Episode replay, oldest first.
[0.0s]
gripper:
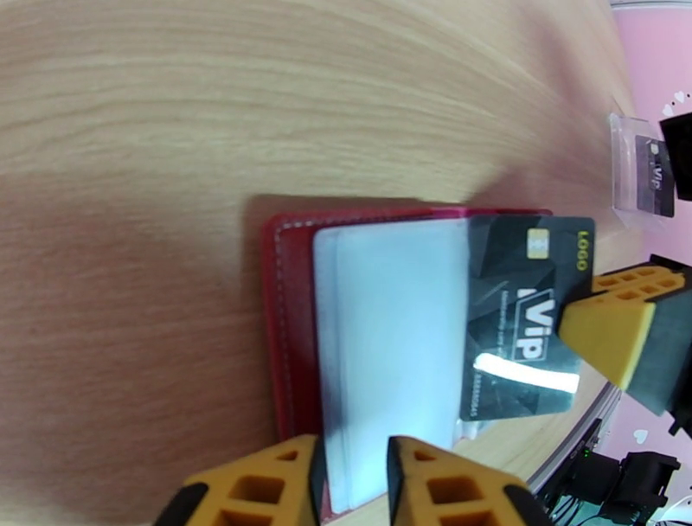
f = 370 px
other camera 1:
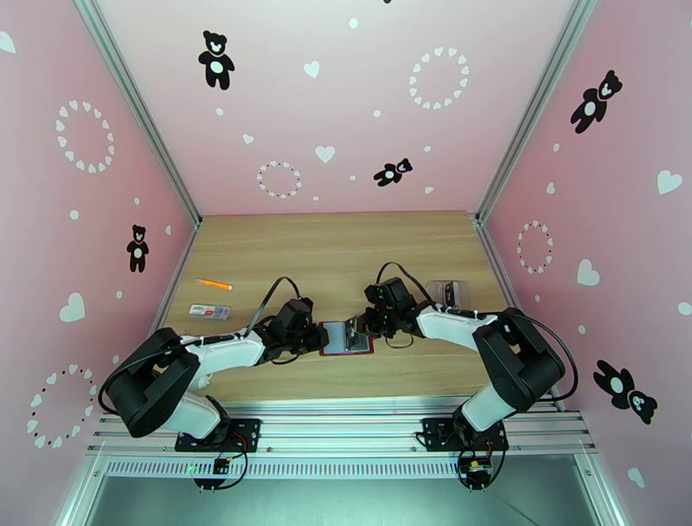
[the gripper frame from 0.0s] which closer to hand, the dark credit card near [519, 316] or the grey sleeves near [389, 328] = The grey sleeves
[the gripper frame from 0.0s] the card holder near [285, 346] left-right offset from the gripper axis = 1.8 cm to the left
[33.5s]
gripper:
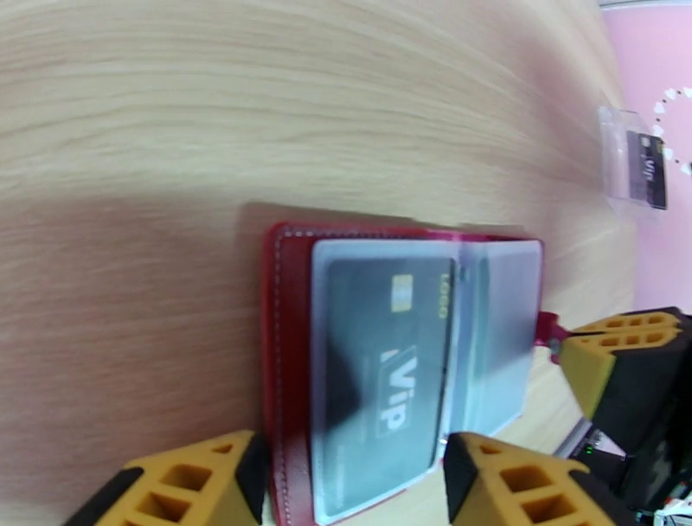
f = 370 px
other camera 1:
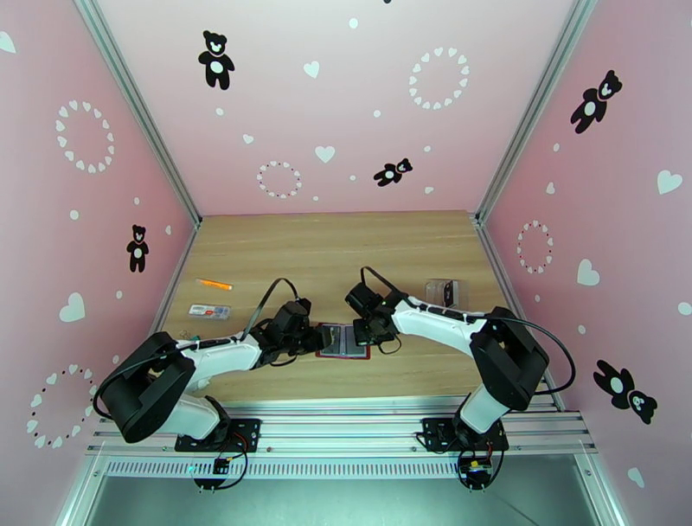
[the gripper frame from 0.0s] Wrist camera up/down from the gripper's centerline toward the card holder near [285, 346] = Up
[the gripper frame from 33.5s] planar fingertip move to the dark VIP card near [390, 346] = 1.0 cm to the right / 1.6 cm up
